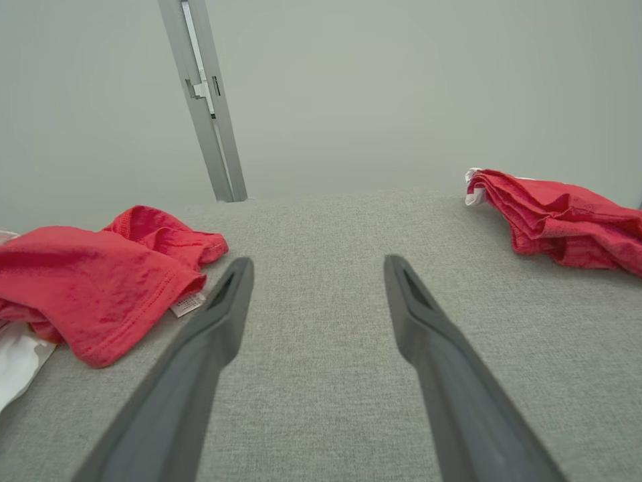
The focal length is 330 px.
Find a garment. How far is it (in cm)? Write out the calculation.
Position in the image: (569, 225)
Edge pixels: (591, 268), (606, 199)
Size in pixels = √((606 − 591)² + (268 − 199)²) = 71 px
Real size ≈ 5.6 cm
Distance from the camera = focal length × real size ÷ size in pixels = 330 × 5.6 ÷ 71 = 26.0 cm
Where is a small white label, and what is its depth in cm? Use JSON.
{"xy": [182, 305], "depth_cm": 26.5}
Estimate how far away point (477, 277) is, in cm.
26.9
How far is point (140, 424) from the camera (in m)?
0.056
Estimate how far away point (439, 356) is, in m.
0.072
